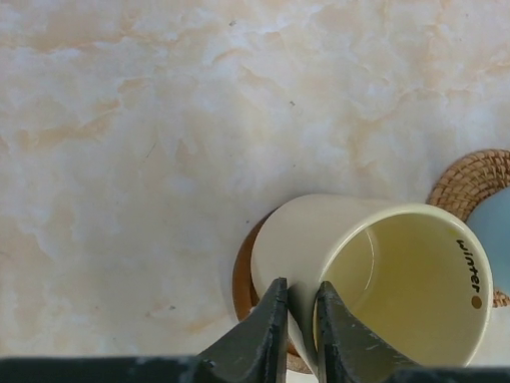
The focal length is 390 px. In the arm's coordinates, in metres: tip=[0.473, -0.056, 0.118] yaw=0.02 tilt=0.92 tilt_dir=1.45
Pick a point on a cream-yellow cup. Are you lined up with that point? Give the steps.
Cream-yellow cup: pixel (407, 266)
Spot straight below the gripper: (304, 291)
Error right in the picture ≈ 0.062 m
Error up in the picture ≈ 0.008 m
Picture right, in the arm's axes = (cos(yaw), sin(yaw)) = (cos(0.02), sin(0.02)) = (1.000, 0.020)
Picture up, in the arm's axes = (-sin(yaw), cos(yaw)) = (-0.020, 1.000)
Move = error right · picture right + error up · picture up = 0.062 · (1.000, 0.020) + 0.008 · (-0.020, 1.000) = (0.062, 0.009) m
Target = tip + move = (0.473, -0.056) + (0.062, 0.009) = (0.535, -0.047) m
Distance to move = √(0.062² + 0.009²) = 0.063 m
Lined up (within 0.02 m)? 0.063 ≥ 0.02, so no
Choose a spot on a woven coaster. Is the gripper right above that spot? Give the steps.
Woven coaster: pixel (480, 174)
Spot straight below the gripper: (304, 291)
Error right in the picture ≈ 0.135 m
Error up in the picture ≈ 0.067 m
Picture right, in the arm's axes = (cos(yaw), sin(yaw)) = (cos(0.02), sin(0.02)) = (1.000, 0.020)
Picture up, in the arm's axes = (-sin(yaw), cos(yaw)) = (-0.020, 1.000)
Move = error right · picture right + error up · picture up = 0.135 · (1.000, 0.020) + 0.067 · (-0.020, 1.000) = (0.134, 0.070) m
Target = tip + move = (0.473, -0.056) + (0.134, 0.070) = (0.607, 0.014) m
Distance to move = √(0.134² + 0.070²) = 0.151 m
Lined up (within 0.02 m)? 0.151 ≥ 0.02, so no
